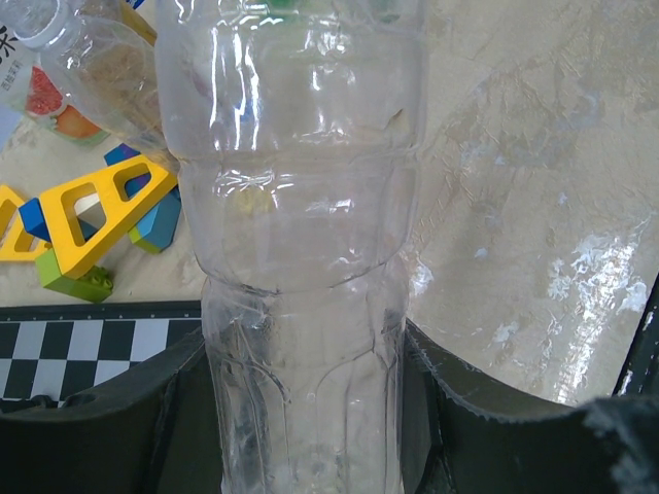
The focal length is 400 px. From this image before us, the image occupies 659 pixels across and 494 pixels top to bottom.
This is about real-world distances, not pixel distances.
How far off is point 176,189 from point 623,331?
0.38m

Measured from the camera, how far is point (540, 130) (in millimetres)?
310

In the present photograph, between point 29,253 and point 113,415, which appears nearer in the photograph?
point 113,415

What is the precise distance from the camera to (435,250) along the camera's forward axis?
31.0cm

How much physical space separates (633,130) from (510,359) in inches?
7.51

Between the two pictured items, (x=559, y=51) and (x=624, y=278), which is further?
(x=559, y=51)

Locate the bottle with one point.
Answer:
(310,237)

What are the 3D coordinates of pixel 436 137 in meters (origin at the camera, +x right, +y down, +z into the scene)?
(0.084, -0.095, 0.335)

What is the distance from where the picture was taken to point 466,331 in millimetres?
288

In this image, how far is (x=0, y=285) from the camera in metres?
0.45

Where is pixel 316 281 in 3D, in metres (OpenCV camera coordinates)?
(-0.004, 0.006, 0.081)

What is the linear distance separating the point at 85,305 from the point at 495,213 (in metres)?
0.37

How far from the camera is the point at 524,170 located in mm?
306

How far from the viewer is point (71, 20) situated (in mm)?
216

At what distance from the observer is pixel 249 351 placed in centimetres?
8.4

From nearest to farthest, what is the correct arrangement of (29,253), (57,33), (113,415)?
(113,415)
(57,33)
(29,253)

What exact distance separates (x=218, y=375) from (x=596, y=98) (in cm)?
33.8

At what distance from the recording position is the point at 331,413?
0.09m
